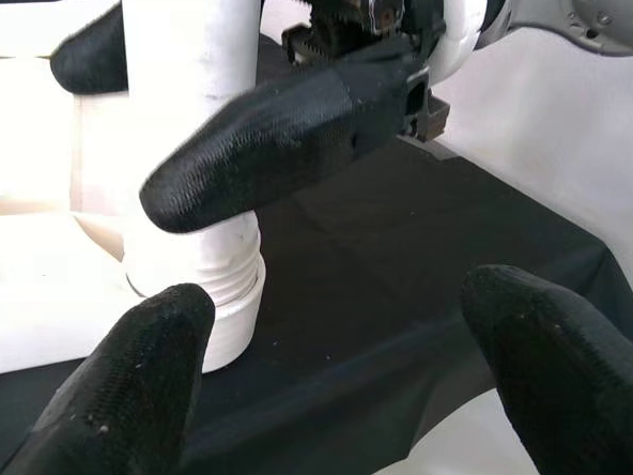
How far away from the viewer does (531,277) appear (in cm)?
8.8

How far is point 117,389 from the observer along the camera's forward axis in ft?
0.208

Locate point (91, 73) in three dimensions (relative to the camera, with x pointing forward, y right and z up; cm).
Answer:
(14.6, -7.5, 5.5)

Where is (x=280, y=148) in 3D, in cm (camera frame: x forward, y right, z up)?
(9.3, -0.7, 1.9)

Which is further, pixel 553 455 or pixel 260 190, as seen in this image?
pixel 260 190

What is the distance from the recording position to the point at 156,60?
0.120 meters

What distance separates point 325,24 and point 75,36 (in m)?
0.086

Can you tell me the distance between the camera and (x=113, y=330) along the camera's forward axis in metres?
0.079

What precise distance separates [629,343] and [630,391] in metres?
0.010

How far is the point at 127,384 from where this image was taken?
6.5cm

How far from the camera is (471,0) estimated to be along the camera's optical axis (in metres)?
0.116

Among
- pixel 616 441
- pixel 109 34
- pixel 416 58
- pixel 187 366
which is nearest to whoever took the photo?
pixel 616 441

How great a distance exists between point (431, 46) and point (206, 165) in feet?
0.235

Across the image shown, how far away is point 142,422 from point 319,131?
64mm

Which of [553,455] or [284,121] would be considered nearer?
[553,455]

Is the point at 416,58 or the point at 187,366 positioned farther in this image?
the point at 416,58

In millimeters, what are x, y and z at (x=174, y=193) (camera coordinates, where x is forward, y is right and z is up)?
(86, -27, 9)

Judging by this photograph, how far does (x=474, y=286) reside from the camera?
9.6 cm

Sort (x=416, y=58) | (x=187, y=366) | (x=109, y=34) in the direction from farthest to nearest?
(x=109, y=34)
(x=416, y=58)
(x=187, y=366)

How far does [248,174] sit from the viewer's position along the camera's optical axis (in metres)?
0.092

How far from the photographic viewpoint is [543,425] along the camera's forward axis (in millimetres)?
71

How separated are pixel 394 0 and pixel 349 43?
0.019 m
